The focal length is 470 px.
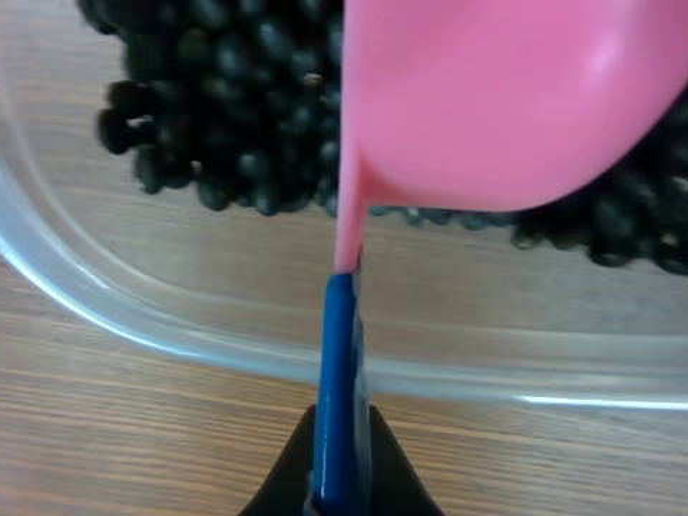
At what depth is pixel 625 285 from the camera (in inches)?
5.99

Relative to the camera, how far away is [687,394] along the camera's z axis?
0.567 ft

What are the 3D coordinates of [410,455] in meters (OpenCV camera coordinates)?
(0.031, 0.090, 0.212)

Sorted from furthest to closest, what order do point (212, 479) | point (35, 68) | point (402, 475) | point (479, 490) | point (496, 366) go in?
point (212, 479)
point (479, 490)
point (496, 366)
point (35, 68)
point (402, 475)

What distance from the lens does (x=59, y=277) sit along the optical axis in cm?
18.2

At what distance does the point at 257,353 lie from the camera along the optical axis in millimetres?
190

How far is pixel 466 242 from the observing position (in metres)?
0.15

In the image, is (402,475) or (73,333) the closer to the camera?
(402,475)

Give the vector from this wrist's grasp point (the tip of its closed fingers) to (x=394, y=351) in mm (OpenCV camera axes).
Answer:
(20, 2, 85)

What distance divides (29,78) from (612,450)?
0.26 meters

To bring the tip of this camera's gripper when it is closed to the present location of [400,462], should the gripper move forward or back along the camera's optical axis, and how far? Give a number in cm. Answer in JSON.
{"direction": "back", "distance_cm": 2.7}

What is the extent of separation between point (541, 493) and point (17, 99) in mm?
261

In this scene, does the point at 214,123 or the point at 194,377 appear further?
the point at 194,377

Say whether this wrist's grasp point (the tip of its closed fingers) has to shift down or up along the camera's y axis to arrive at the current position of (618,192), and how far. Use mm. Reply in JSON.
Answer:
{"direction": "up", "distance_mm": 48}

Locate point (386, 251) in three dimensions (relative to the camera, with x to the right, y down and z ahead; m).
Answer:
(0.014, -0.002, 0.157)

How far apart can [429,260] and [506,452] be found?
10.5 centimetres

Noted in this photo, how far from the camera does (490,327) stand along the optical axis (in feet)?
0.55

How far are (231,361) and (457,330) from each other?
9.4cm

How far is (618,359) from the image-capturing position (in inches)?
6.62

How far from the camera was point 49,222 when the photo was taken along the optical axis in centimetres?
16.9

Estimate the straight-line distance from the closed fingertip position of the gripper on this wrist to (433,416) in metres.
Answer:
0.11

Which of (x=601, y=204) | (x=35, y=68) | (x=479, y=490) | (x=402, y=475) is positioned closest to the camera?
(x=402, y=475)

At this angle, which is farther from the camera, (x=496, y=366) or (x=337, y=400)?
(x=496, y=366)

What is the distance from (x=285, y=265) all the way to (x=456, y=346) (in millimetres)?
70

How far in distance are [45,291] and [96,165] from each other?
0.07m

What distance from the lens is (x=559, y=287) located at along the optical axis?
15.6cm

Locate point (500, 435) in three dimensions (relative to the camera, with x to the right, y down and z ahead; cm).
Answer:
(6.7, 7.5, 19.7)
